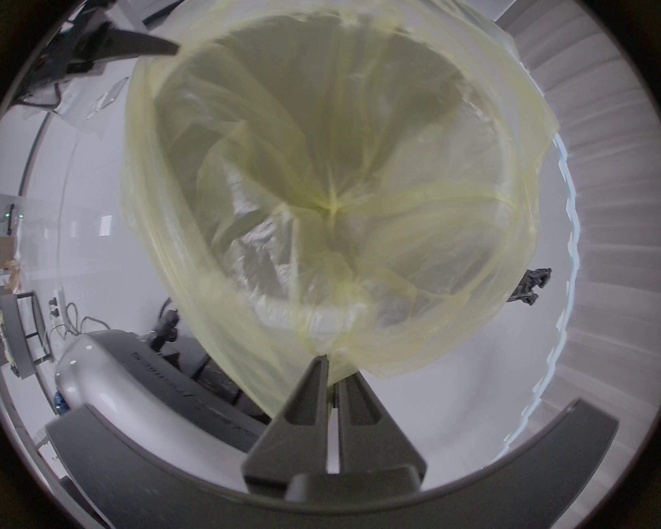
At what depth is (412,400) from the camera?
34.7 centimetres

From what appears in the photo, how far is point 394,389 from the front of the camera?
0.34m

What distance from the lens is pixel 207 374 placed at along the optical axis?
0.17m

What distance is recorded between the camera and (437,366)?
34.4 centimetres

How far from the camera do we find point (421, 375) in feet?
1.12

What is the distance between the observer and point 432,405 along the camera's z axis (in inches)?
14.06

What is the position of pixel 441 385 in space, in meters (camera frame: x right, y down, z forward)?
(0.281, 0.301, 0.353)

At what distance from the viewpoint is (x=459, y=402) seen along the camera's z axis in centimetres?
36.9

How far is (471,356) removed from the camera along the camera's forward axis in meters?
0.36

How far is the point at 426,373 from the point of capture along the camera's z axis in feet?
1.12
